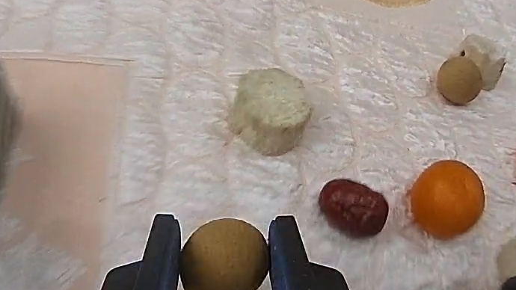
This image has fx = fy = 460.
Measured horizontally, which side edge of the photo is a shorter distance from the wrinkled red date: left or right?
right

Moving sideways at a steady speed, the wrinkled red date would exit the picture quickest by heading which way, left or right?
right

